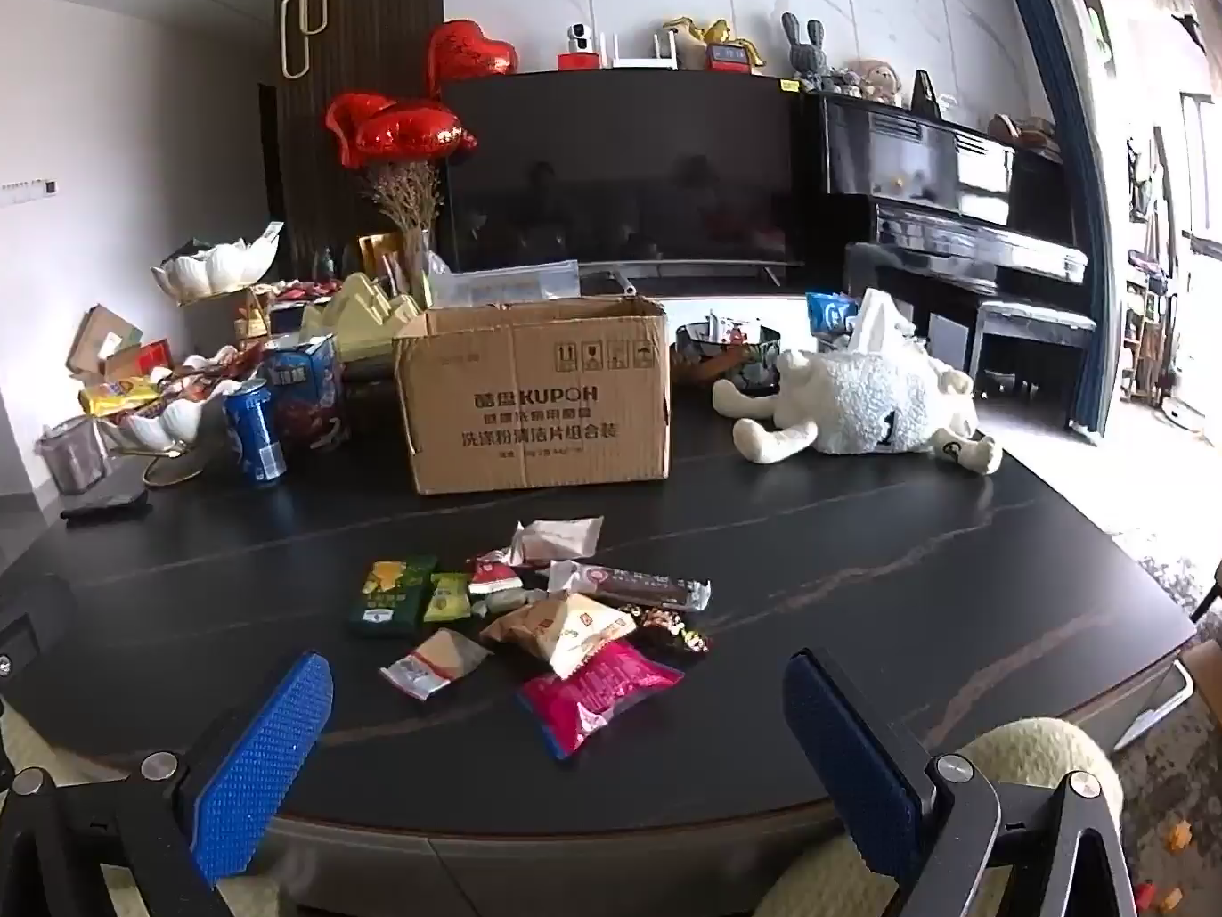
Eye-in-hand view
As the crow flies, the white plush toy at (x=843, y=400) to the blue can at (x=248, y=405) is sixty-one centimetres.
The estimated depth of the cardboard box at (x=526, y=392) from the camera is forty-five centimetres.
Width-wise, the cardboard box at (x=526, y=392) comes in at twenty-three centimetres.
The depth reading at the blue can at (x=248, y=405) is fifty-one centimetres.
